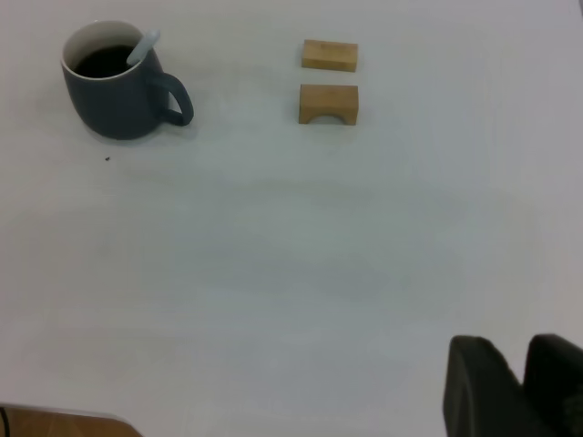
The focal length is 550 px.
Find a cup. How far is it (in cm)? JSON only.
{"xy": [114, 100], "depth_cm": 51.7}
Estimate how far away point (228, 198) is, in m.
0.541
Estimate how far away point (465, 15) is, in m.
0.672
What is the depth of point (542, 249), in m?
0.521
